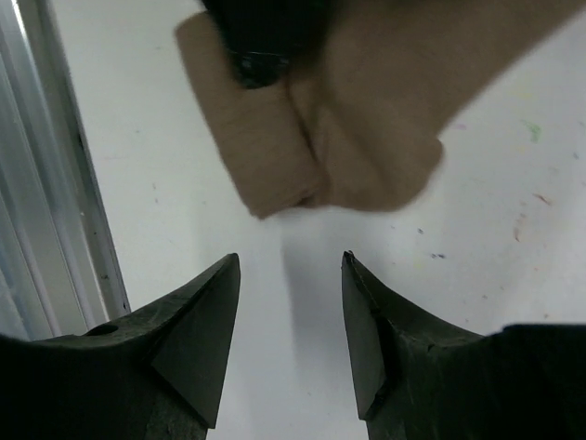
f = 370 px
> Could you estimate how far pixel <123, 289> is from the camera?
8.9 inches.
> Could you estimate how far pixel <257, 357> is from the camera?
8.8 inches.
> Could you estimate how far pixel <327, 250> is from the camera?
7.4 inches.
> Could you estimate how far pixel <45, 295> is from the camera?
9.3 inches.
> Could you estimate how far pixel <510, 401> is from the camera?
1.3 inches.
> Could you estimate how far pixel <331, 109> is from the camera?
6.2 inches.
> Please report the distance between the lens and pixel <408, 312>.
3.5 inches.
> Please give distance of pixel <510, 401> from pixel <331, 109>.
5.5 inches.
